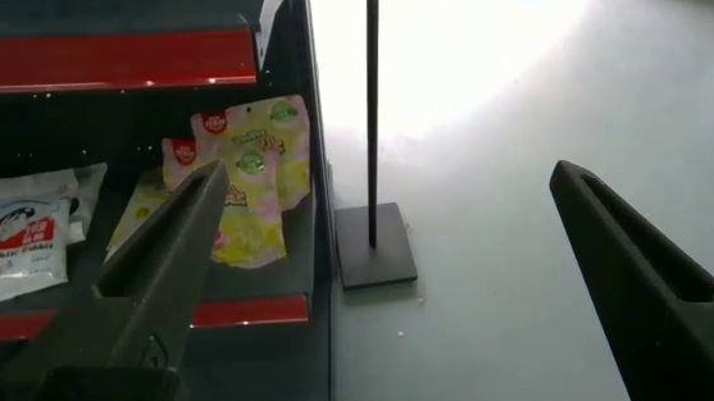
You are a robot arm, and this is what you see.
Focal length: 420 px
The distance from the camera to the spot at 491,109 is 177.1 centimetres.
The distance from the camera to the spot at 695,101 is 180.4 centimetres.
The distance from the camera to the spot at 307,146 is 68.8 centimetres.
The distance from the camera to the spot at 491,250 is 135.6 centimetres.
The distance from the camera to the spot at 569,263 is 130.8 centimetres.
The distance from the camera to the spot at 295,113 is 65.0 centimetres.
